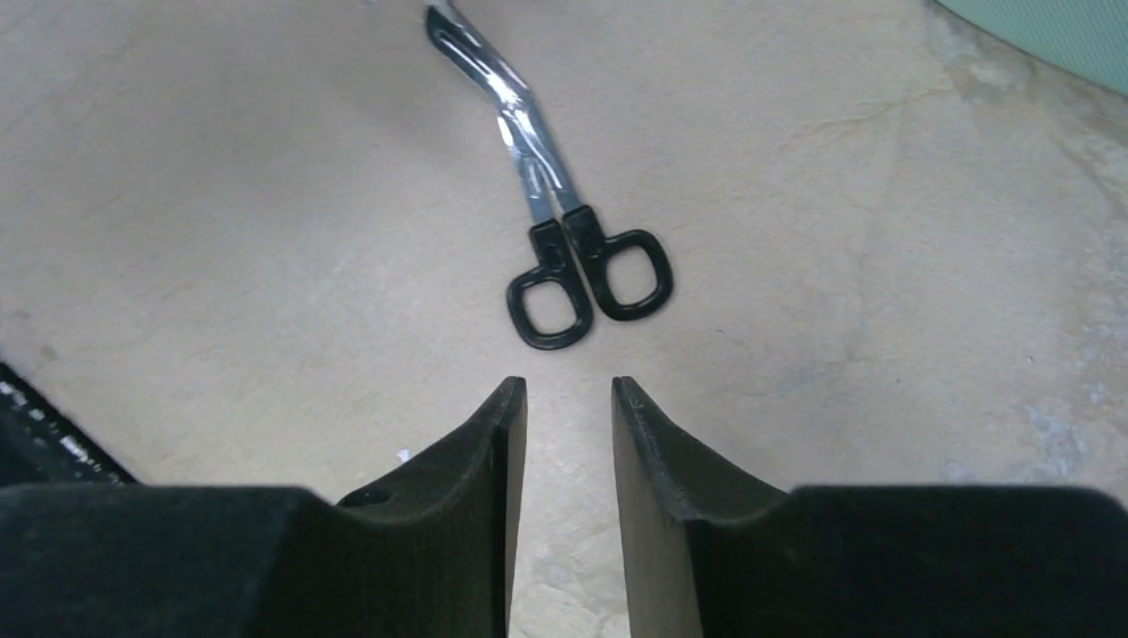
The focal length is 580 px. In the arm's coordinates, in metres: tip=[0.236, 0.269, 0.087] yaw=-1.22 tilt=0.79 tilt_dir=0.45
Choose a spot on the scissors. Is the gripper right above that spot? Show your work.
Scissors: pixel (573, 231)
Spot straight below the gripper: (590, 344)
Gap right in the picture: about -0.006 m
Gap up in the picture: about 0.044 m
Picture right, in the arm's axes = (cos(yaw), sin(yaw)) = (cos(-1.22), sin(-1.22)) = (0.344, -0.939)
Picture up, in the arm's axes = (-sin(yaw), cos(yaw)) = (0.939, 0.344)
Move = gap right * picture right + gap up * picture up = -0.006 * (0.344, -0.939) + 0.044 * (0.939, 0.344) = (0.039, 0.021) m
Target = tip + move = (0.236, 0.269) + (0.039, 0.021) = (0.275, 0.290) m
Distance to move = sqrt(0.039^2 + 0.021^2) = 0.044 m
Lined up (within 0.02 m)? 0.044 >= 0.02, so no
